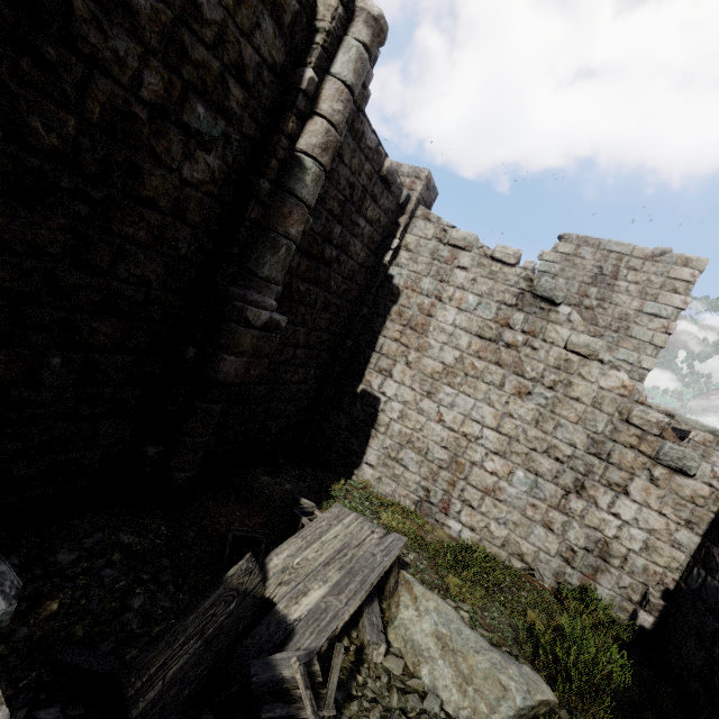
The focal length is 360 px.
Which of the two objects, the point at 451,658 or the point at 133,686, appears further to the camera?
the point at 451,658

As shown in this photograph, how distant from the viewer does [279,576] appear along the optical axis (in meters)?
4.68

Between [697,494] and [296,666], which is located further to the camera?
[697,494]

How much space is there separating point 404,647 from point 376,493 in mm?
4304

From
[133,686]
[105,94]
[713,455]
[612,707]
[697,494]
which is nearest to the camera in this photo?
[133,686]

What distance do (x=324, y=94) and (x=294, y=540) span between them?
6655mm

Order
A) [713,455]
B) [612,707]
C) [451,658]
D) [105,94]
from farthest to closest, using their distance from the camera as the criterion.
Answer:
[713,455], [612,707], [451,658], [105,94]

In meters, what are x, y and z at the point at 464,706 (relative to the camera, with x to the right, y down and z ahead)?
(1.21, 4.01, 4.16)

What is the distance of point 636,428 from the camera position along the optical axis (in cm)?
759

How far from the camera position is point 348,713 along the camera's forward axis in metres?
3.68

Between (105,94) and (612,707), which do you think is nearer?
(105,94)

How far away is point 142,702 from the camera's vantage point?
9.35 feet

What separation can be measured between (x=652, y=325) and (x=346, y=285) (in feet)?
32.5

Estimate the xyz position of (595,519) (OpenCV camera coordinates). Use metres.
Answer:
(5.06, 3.43, 7.70)

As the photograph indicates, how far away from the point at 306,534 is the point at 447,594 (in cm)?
290

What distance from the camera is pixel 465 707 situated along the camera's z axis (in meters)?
4.14

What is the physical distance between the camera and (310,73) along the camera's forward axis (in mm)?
5066

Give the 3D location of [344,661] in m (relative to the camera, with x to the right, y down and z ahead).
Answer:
(-0.18, 3.57, 4.25)

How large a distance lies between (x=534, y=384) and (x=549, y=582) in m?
4.34

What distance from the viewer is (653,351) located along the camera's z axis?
11.3m

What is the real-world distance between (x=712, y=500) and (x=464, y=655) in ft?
20.3

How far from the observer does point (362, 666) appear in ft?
13.9

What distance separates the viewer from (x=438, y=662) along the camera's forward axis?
452 cm
